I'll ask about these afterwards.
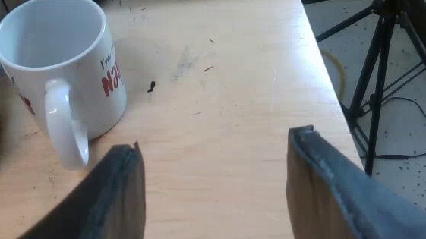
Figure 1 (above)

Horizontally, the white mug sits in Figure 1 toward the left.
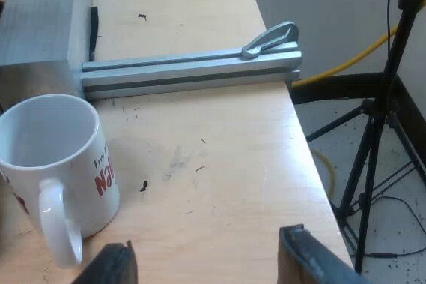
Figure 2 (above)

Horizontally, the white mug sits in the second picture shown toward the left.
